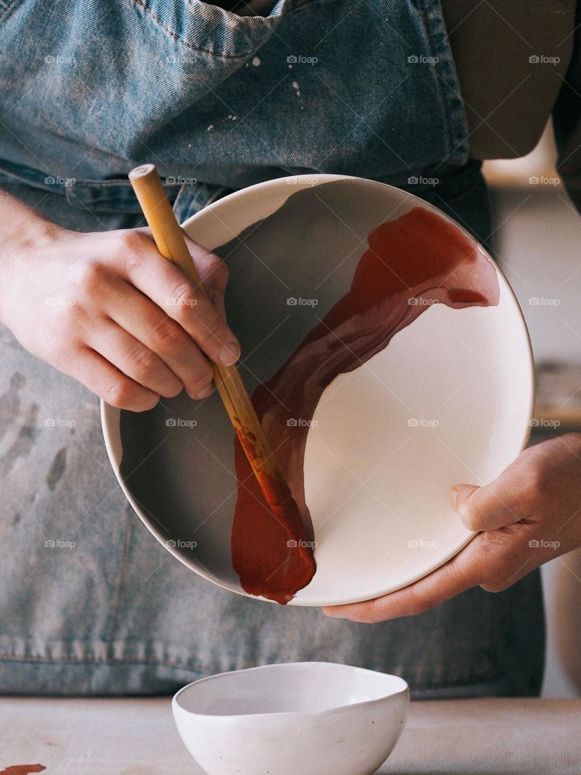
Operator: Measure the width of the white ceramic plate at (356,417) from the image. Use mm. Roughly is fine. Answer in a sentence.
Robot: It measures about 236 mm.
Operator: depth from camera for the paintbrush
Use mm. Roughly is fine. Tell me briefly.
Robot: Depth: 559 mm.
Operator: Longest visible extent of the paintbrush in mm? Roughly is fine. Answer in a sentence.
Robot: That's around 228 mm.
